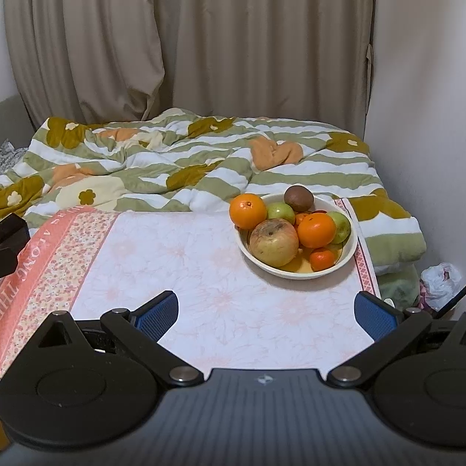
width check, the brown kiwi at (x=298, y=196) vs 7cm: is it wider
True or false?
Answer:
False
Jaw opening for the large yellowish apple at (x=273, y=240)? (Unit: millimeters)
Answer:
71mm
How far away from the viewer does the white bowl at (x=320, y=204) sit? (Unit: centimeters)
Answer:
50.8cm
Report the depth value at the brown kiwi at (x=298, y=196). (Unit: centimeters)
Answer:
47.4cm
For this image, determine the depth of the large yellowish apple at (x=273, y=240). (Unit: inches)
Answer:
15.1in
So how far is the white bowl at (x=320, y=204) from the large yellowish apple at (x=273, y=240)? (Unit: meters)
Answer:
0.166m
